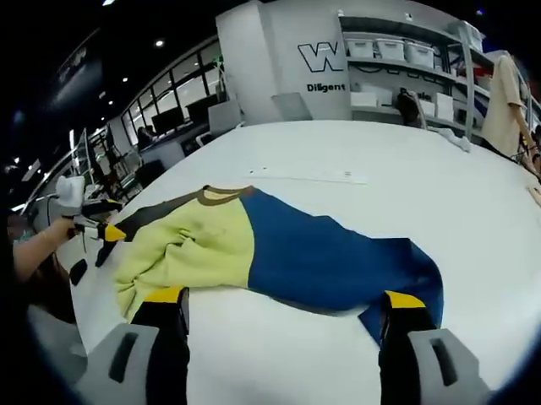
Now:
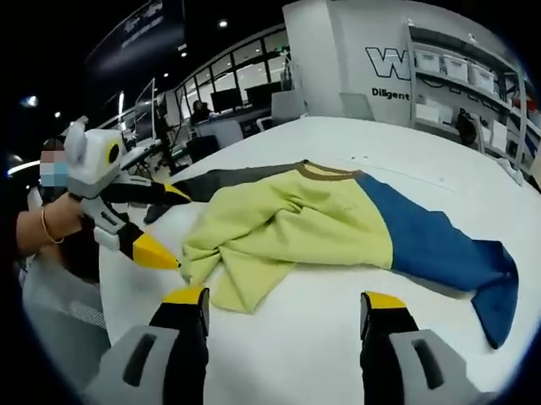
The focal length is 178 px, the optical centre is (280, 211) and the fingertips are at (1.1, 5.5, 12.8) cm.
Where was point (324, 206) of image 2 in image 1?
[200, 235]
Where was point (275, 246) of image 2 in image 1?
[162, 277]
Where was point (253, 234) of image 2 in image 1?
[154, 266]
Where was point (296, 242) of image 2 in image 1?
[172, 272]
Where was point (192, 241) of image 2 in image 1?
[117, 278]
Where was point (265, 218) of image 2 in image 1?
[162, 251]
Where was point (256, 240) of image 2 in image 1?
[155, 272]
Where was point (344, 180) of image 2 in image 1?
[230, 201]
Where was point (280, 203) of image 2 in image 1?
[170, 238]
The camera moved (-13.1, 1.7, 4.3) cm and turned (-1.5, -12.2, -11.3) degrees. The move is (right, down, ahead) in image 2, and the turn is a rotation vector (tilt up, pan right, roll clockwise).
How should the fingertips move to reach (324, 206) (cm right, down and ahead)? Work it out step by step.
In image 1: (200, 235)
Lens distortion: too large to triangulate
Depth by eye ≈ 22.9 cm
Right of the camera = (x - centre x) * depth / focal length = (324 - 280) * 22.9 / 178 = 5.7 cm
Down from the camera = (y - centre y) * depth / focal length = (206 - 211) * 22.9 / 178 = -0.6 cm
From the fingertips = (right, down, depth) - fingertips = (5.7, -0.6, 22.9) - (1.1, 5.5, 12.8) = (4.6, -6.1, 10.1) cm
Would closing now pinch that exact spot? no
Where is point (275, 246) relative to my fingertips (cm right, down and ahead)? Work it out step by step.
In image 1: (162, 277)
Lens distortion: too large to triangulate
Depth by eye ≈ 19.4 cm
Right of the camera = (x - centre x) * depth / focal length = (275 - 280) * 19.4 / 178 = -0.5 cm
Down from the camera = (y - centre y) * depth / focal length = (246 - 211) * 19.4 / 178 = 3.8 cm
From the fingertips = (right, down, depth) - fingertips = (-0.5, 3.8, 19.4) - (1.1, 5.5, 12.8) = (-1.6, -1.7, 6.6) cm
Would closing now pinch that exact spot? no
